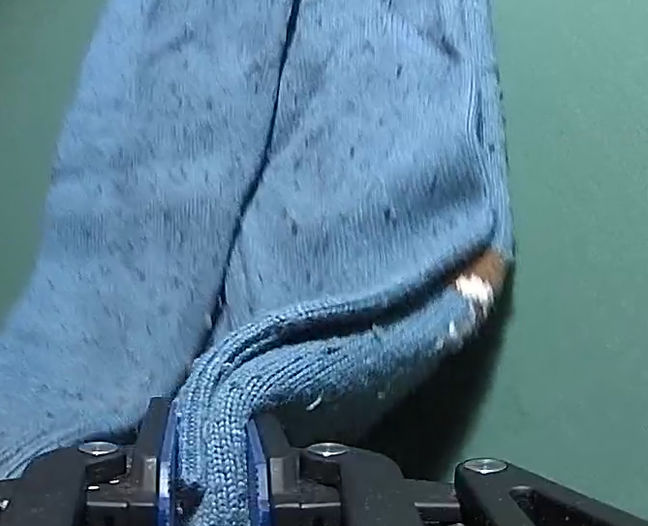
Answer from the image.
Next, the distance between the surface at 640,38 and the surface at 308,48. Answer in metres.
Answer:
roughly 0.134m
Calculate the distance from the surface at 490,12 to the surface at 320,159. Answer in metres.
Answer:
roughly 0.092m
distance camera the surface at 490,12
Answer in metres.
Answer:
roughly 0.272m
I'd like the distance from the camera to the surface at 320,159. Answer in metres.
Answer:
roughly 0.274m
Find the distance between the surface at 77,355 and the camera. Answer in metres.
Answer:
roughly 0.300m
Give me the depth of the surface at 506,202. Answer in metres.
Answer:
roughly 0.230m
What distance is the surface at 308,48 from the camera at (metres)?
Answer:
roughly 0.289m
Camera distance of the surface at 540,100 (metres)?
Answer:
roughly 0.247m
